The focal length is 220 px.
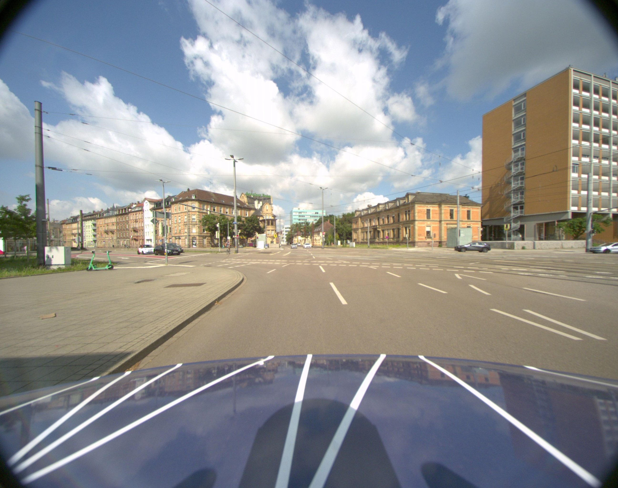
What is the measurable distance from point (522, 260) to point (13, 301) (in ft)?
93.8

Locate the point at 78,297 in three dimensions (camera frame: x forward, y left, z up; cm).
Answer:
(715, 764, -168)

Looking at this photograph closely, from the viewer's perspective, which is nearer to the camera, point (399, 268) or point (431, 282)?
point (431, 282)

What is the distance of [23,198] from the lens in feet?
56.7

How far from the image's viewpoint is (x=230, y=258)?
24.0m

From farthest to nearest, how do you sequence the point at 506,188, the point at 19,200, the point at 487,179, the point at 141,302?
the point at 487,179
the point at 506,188
the point at 19,200
the point at 141,302

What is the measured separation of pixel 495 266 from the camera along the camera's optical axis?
13504mm

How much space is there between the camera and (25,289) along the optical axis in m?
8.10

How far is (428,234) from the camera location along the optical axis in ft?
174

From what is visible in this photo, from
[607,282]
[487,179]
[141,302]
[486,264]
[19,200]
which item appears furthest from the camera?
[487,179]

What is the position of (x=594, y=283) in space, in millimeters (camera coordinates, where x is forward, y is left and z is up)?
(8334, -10904, -1421)

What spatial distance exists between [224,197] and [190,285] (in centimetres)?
7835

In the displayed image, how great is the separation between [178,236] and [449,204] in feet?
262

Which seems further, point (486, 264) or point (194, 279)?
point (486, 264)

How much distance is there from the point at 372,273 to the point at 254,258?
15.6 meters

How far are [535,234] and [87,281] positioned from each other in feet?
253

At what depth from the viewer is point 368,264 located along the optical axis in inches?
615

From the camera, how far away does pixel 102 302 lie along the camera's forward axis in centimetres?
647

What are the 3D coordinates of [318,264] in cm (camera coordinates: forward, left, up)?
(1626, -63, -132)

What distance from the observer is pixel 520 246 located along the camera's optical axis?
36953 mm

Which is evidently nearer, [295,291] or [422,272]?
[295,291]

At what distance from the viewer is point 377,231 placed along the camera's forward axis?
2754 inches

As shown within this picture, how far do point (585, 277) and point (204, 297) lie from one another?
51.3ft
